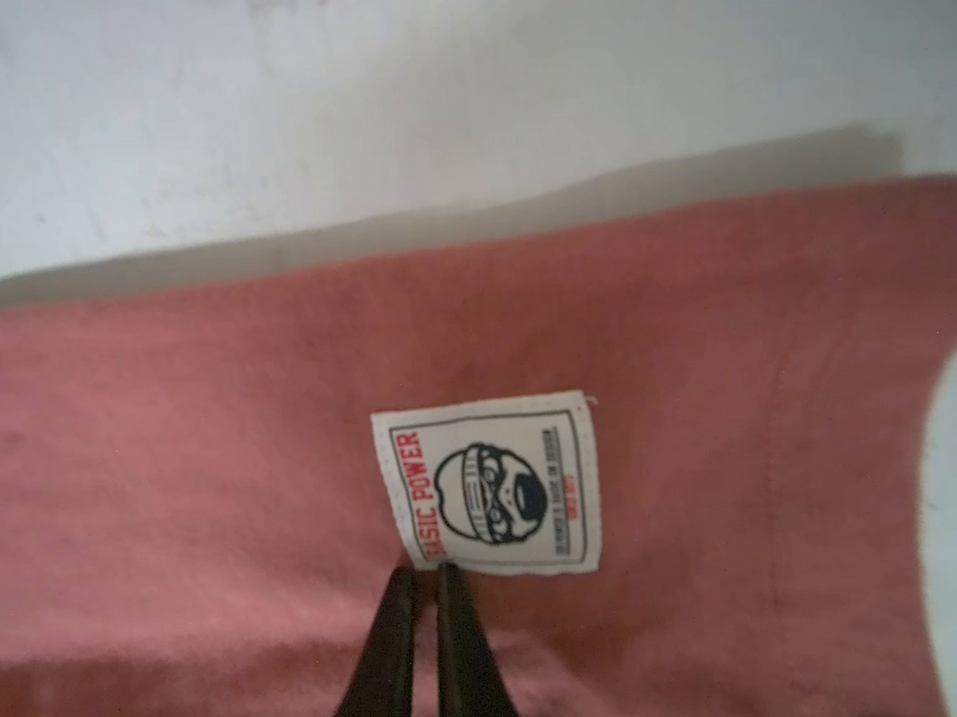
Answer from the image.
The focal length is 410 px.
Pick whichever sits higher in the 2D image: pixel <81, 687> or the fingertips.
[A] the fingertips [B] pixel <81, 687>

[A]

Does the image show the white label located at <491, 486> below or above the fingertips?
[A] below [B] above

[B]

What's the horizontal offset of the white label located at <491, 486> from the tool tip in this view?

16mm right.

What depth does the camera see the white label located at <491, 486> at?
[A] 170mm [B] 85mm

[B]

